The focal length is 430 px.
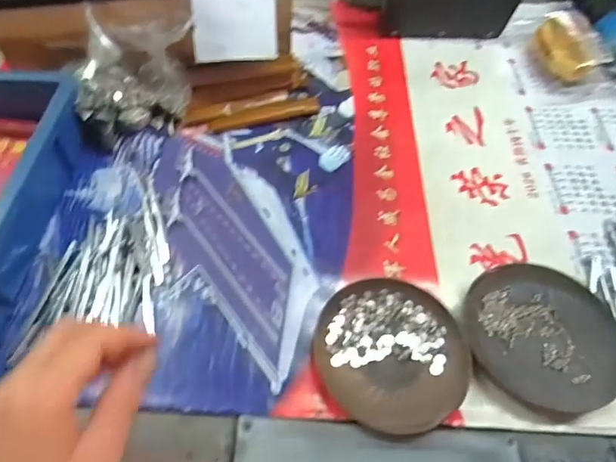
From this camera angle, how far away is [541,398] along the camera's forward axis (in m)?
0.33

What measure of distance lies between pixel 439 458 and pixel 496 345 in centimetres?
10.0

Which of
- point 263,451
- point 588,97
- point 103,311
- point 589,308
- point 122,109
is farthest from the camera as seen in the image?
point 588,97

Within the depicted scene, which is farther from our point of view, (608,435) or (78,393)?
(608,435)

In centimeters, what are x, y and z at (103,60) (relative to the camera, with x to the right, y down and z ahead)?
(-21.5, -17.8, 42.8)

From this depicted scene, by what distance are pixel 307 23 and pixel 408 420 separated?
494mm

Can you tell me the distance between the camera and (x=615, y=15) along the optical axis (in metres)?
0.54

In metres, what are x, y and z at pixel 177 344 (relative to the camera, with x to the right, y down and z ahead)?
(-0.108, 0.093, 0.344)

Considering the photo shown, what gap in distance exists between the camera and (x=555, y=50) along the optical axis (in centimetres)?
52.0

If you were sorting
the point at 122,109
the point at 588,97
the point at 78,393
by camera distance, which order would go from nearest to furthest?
the point at 78,393, the point at 122,109, the point at 588,97

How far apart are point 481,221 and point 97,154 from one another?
39.6 centimetres

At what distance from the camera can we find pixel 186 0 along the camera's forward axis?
0.43 meters

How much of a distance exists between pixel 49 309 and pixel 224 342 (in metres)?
0.15

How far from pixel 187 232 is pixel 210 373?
0.13 meters

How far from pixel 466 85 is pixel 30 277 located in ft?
1.67

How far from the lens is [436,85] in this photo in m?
0.52

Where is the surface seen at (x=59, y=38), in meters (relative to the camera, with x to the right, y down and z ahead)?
(-0.307, -0.238, 0.499)

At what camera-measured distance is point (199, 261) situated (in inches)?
15.14

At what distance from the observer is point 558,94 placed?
0.52m

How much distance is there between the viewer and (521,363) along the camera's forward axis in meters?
0.35

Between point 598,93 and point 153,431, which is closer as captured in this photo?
point 153,431

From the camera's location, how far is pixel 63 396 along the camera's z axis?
192 mm

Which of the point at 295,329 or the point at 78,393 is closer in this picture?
the point at 78,393
